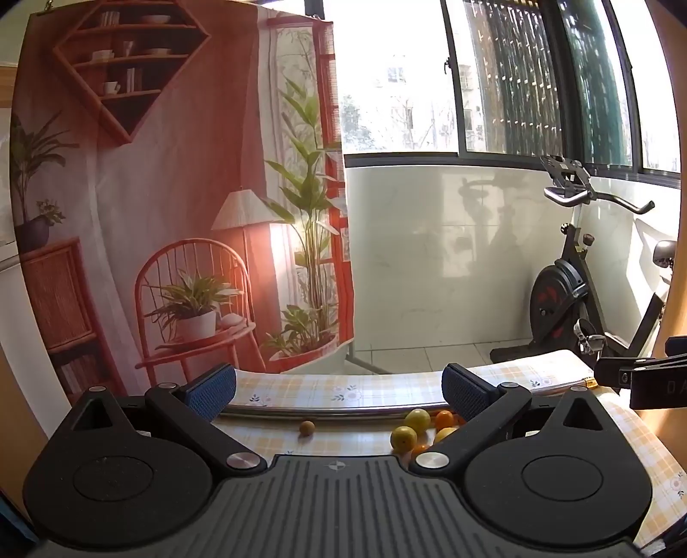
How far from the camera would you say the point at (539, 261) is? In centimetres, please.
The point at (539, 261) sits about 153.9 cm away.
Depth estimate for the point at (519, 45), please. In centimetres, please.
About 129.9 cm from the camera.
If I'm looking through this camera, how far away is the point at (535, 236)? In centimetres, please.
Maybe 150.0 cm.
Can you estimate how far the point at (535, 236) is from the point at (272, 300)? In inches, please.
Roughly 55.1 in in a straight line.
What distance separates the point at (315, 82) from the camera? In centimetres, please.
The point at (315, 82) sits about 110.3 cm away.
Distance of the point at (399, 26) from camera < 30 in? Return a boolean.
false
